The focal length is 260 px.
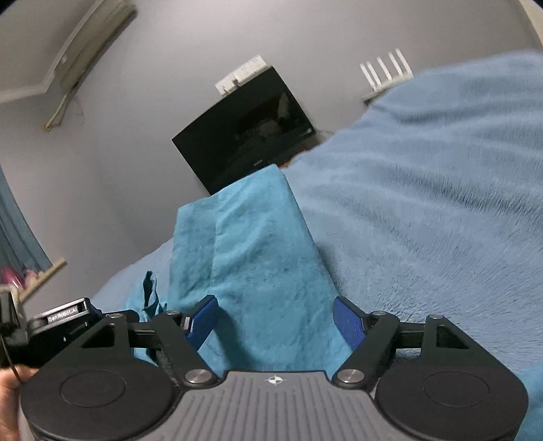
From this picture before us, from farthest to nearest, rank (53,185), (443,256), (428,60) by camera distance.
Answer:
1. (53,185)
2. (428,60)
3. (443,256)

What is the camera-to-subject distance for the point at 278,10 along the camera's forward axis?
1323 mm

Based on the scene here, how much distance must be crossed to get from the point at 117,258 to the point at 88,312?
93.23 inches

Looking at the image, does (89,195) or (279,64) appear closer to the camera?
(279,64)

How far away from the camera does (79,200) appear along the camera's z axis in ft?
6.603

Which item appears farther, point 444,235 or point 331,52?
point 331,52

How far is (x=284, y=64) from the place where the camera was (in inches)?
58.21

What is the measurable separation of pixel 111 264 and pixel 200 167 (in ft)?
4.332

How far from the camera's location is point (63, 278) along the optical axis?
161.8cm

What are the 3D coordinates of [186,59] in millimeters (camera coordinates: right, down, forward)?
(-610, -1174, 1575)

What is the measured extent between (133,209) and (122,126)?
2.482ft

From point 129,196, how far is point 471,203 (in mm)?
2449

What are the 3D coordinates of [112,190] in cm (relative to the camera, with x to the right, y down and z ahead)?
(-149.4, -30.3, 214.9)

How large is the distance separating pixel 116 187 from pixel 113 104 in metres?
0.768

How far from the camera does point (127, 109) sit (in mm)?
1812

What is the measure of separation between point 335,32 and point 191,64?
1011 millimetres

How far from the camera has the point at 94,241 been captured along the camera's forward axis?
6.616 ft

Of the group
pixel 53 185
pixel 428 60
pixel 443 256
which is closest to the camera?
pixel 443 256

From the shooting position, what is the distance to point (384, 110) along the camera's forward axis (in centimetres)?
52.9

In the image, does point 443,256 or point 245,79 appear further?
point 245,79

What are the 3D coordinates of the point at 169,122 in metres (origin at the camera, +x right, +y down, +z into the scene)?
(-0.771, -0.752, 1.795)

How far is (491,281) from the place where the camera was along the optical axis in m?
0.113

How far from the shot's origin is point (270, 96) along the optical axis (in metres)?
1.422
